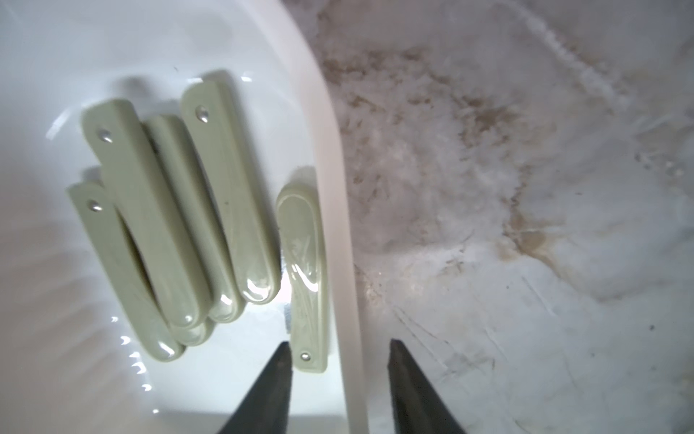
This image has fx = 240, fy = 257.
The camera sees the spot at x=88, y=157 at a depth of 0.119 metres.
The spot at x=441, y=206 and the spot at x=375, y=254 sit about 0.040 metres from each other.
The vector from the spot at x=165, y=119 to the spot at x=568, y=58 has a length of 0.170 metres.
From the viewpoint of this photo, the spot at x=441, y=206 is 0.118 metres away.
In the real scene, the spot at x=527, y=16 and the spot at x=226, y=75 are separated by 0.124 metres, point to point.
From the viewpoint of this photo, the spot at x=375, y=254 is 0.127 metres away.
